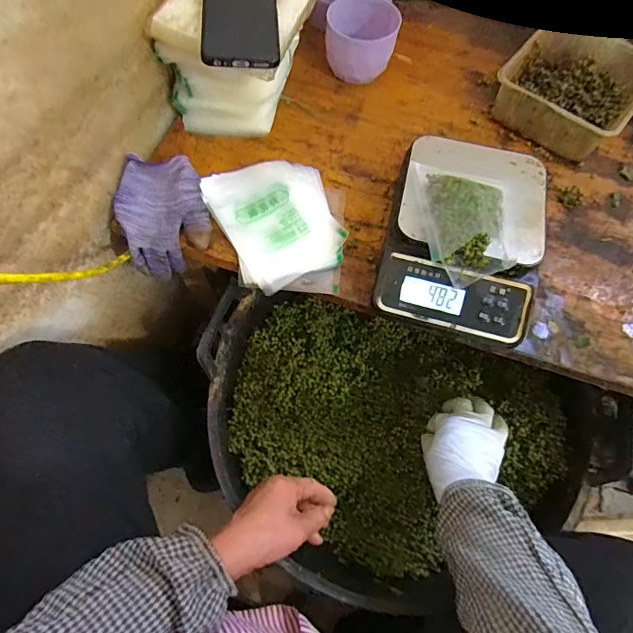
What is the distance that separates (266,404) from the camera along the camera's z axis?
579mm

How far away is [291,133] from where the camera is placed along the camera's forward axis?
556mm

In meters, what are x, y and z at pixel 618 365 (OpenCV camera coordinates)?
(0.295, 0.047, 0.450)

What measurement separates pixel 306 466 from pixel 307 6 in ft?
1.793

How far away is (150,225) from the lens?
1.560 ft

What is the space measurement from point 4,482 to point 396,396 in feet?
1.486

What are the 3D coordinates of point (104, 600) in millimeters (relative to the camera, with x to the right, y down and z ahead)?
(-150, 200, 311)

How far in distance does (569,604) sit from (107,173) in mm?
557

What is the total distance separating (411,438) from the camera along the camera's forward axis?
0.590 meters

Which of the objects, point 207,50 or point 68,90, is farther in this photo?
point 207,50

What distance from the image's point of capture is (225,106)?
511mm

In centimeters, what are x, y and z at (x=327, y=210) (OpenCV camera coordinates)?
(1.1, -12.1, 49.7)

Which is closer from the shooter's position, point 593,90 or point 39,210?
point 39,210

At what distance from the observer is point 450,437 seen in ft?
1.582

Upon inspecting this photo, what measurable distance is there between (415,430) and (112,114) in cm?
51.7

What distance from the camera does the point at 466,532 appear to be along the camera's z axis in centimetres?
39.1

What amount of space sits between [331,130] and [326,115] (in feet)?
0.084

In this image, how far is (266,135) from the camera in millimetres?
550

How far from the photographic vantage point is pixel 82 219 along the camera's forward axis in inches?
17.60

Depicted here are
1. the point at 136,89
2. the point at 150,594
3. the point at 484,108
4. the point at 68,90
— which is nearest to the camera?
the point at 150,594

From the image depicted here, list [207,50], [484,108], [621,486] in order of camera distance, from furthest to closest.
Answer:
[621,486] → [484,108] → [207,50]

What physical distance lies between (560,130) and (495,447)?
1.248 feet

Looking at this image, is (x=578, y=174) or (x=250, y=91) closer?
(x=250, y=91)
